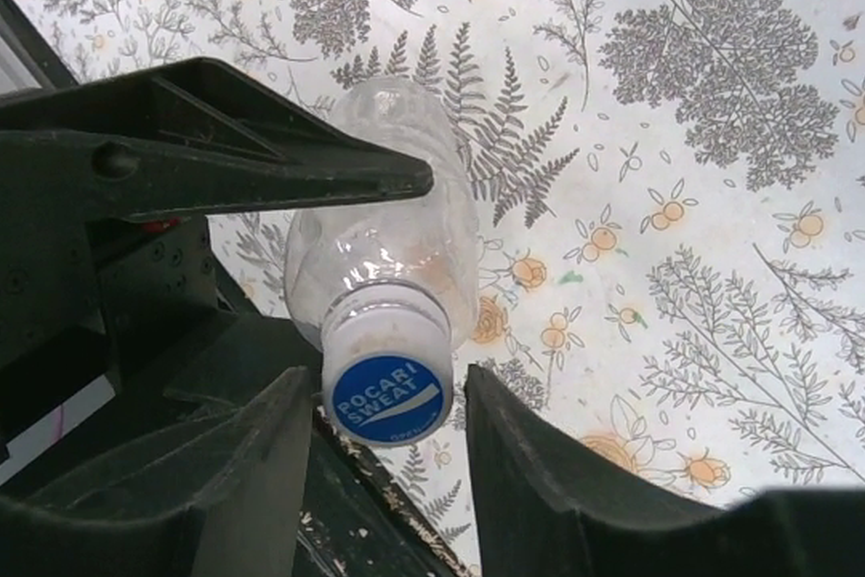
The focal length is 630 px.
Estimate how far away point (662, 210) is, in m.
0.322
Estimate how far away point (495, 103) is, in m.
0.351
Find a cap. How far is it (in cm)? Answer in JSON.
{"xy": [388, 374], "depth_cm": 13.4}
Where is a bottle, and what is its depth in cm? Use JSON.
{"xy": [382, 278], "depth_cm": 15.4}
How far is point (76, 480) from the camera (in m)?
0.160
